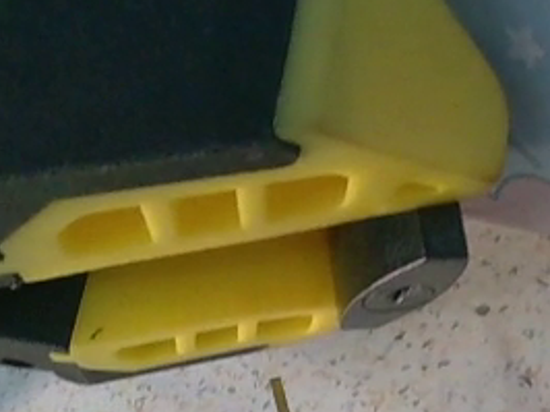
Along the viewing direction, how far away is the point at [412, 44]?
Close to 0.099 metres.

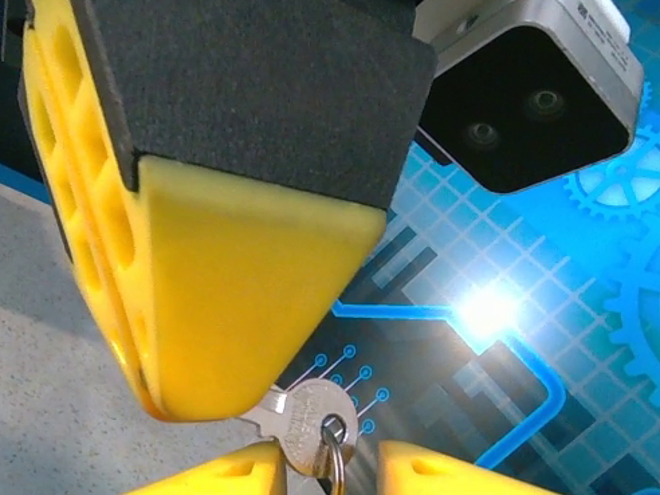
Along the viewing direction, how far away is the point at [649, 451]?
Close to 0.518 metres.

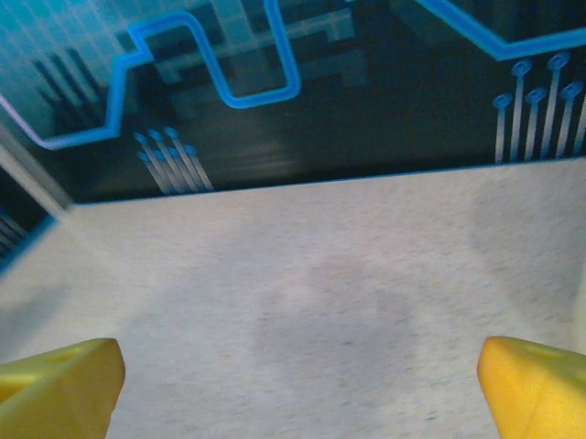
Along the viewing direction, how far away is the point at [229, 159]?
Close to 0.650 metres.

